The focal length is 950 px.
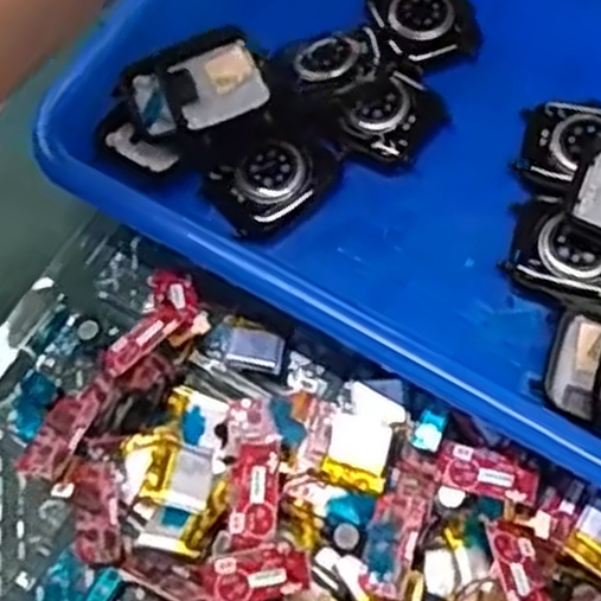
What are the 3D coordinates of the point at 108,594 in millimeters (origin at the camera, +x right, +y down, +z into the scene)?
(-58, 88, 309)

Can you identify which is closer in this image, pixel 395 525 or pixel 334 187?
pixel 395 525

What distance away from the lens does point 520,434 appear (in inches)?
11.92

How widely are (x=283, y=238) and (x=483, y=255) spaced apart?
68 millimetres

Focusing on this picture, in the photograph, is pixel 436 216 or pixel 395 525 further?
pixel 436 216

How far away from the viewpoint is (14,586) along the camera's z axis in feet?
1.032

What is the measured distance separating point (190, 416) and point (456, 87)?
14.7cm

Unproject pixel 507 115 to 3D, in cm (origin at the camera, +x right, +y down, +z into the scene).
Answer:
(7.4, -6.6, 33.0)

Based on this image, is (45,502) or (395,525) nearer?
(395,525)

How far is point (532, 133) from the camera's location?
32.3cm

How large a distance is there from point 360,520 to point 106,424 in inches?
3.48

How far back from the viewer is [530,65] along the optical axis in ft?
1.107

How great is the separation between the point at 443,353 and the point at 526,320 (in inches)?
1.13

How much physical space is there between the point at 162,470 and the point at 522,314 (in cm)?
12.2

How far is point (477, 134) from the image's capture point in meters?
0.328

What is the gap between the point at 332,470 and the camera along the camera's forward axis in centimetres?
29.2

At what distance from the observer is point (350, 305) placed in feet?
1.056

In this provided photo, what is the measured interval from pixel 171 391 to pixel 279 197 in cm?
7.4

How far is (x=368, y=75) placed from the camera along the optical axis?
1.083ft

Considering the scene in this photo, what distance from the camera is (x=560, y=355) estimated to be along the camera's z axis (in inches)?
11.65

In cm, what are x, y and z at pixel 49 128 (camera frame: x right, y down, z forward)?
(-8.8, -6.1, 33.4)
